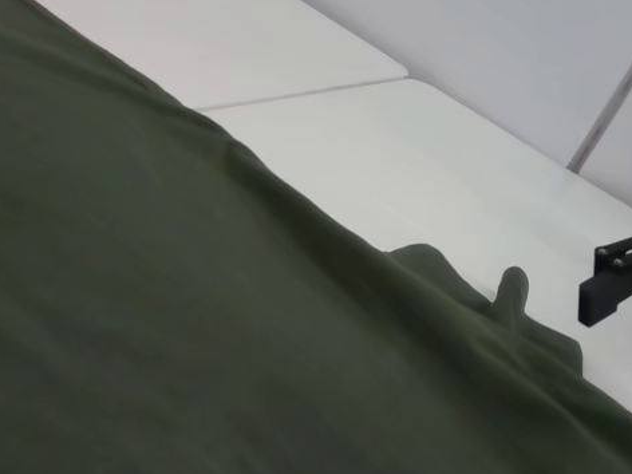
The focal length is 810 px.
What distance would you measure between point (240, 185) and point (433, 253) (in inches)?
5.42

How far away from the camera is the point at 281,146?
608 mm

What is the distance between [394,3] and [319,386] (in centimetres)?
64.3

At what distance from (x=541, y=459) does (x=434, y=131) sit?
43.4cm

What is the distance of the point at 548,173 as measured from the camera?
81.9 cm

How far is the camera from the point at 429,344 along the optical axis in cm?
44.4

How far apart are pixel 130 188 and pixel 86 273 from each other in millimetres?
88

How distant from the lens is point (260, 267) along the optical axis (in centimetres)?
45.4

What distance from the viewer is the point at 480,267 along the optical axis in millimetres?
574

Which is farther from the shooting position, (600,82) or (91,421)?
(600,82)

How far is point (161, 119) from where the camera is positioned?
55.1 cm

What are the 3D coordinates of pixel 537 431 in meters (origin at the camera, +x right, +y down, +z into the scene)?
(0.113, 0.100, 0.418)

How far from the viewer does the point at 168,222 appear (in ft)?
1.490

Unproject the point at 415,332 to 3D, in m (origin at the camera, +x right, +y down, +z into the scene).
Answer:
(0.055, 0.053, 0.448)

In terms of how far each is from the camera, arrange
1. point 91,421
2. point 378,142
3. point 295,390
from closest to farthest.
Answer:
point 91,421, point 295,390, point 378,142

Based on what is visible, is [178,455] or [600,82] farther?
[600,82]

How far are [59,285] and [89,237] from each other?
43mm

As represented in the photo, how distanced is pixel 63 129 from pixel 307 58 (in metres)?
0.359

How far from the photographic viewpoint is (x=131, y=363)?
35.6 centimetres

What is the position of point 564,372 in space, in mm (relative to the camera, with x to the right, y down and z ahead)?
(141, 77, 462)

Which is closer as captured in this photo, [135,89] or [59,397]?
[59,397]

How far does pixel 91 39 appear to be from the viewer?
625 millimetres

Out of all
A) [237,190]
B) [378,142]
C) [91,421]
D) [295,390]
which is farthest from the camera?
[378,142]
